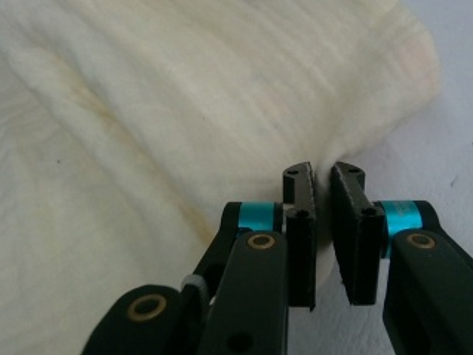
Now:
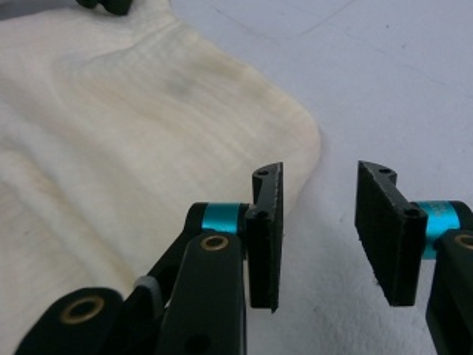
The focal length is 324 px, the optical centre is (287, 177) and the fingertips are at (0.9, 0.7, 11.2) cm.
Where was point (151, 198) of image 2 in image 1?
[215, 133]
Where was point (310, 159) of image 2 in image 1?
[406, 101]
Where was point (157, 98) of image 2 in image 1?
[219, 0]
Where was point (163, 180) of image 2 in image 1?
[229, 112]
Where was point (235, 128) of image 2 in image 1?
[317, 48]
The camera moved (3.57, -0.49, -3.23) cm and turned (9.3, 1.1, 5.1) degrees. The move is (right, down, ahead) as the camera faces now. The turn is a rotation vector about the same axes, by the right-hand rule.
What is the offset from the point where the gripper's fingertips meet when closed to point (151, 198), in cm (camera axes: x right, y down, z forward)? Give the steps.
Match in image 1: (215, 133)
Lens distortion: small
With the camera's turn undone = (215, 133) rotated by (-9.3, -1.1, -5.1) degrees = (208, 193)
Parallax in x = 208 - 151 = 57 px
Pixels from centre = 208 - 287 = -79 px
Depth = (focal length * move right - pixels from centre * move ahead) / parallax = (324 * 3.57 - (-79) * (-3.23)) / 57 = (1156.68 - 255.17) / 57 = 901.51 / 57 = 15.8 cm
Right of the camera = (x - centre x) * depth / focal length = (151 - 287) * 15.8 / 324 = -6.6 cm
Down from the camera = (y - centre y) * depth / focal length = (198 - 177) * 15.8 / 324 = 1.0 cm
Offset = (right, down, depth) - fingertips = (-6.6, 1.0, 15.8) - (0.9, 0.7, 11.2) = (-7.5, 0.3, 4.6) cm
If I closed now, would that point be between the fingertips? no
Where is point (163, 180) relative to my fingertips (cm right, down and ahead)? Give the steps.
Match in image 1: (229, 112)
Lens distortion: small
With the camera's turn undone = (229, 112) rotated by (-9.3, -1.1, -5.1) degrees = (220, 171)
Parallax in x = 220 - 163 = 57 px
Pixels from centre = 220 - 287 = -67 px
Depth = (focal length * move right - pixels from centre * move ahead) / parallax = (324 * 3.57 - (-67) * (-3.23)) / 57 = (1156.68 - 216.41) / 57 = 940.27 / 57 = 16.5 cm
Right of the camera = (x - centre x) * depth / focal length = (163 - 287) * 16.5 / 324 = -6.3 cm
Down from the camera = (y - centre y) * depth / focal length = (180 - 177) * 16.5 / 324 = 0.2 cm
Offset = (right, down, depth) - fingertips = (-6.3, 0.2, 16.5) - (0.9, 0.7, 11.2) = (-7.2, -0.5, 5.3) cm
If I closed now, would that point be between the fingertips? no
